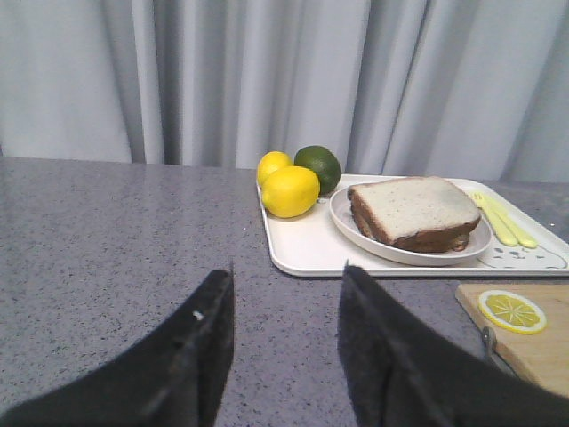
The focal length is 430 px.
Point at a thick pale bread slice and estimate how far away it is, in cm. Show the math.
Pixel: (420, 213)
Opposite edges: (352, 214), (479, 214)
Apparent size = 479 - 352 = 127 px
Physical size ≈ 14.8 cm
Distance = focal length × physical size / apparent size = 430 × 14.8 / 127 = 50.1 cm
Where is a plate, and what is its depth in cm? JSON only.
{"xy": [481, 236], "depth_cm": 54.5}
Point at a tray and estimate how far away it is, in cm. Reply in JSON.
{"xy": [308, 246], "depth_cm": 51.1}
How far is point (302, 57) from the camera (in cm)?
66.1
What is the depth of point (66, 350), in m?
0.34
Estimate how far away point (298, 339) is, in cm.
37.3
